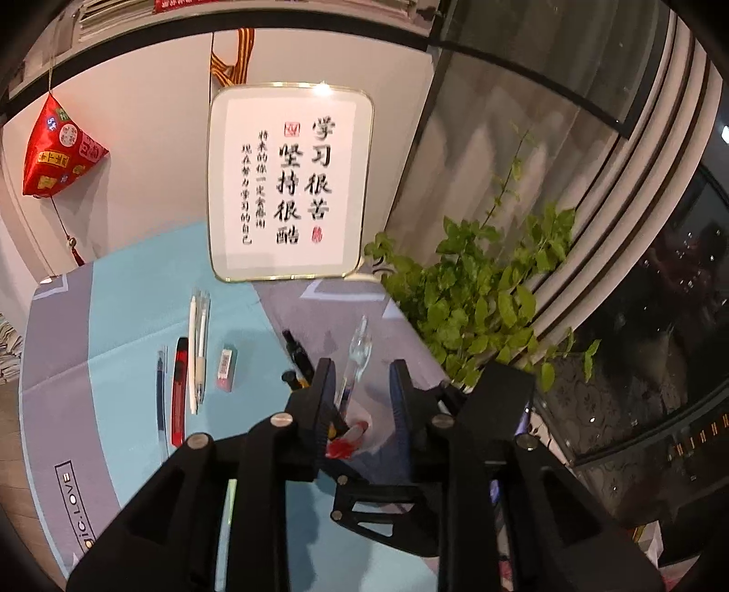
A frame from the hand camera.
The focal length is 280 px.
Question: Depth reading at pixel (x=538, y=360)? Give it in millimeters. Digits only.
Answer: 559

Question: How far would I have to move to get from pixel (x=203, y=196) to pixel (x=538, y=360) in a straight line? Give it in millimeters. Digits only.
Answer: 865

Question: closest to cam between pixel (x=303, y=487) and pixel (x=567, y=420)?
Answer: pixel (x=303, y=487)

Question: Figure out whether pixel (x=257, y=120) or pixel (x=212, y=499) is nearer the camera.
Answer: pixel (x=212, y=499)

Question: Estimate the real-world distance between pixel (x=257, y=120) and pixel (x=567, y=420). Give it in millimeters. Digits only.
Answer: 1284

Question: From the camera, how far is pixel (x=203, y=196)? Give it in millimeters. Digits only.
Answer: 527

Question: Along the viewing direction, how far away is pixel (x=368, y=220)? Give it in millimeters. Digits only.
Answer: 888

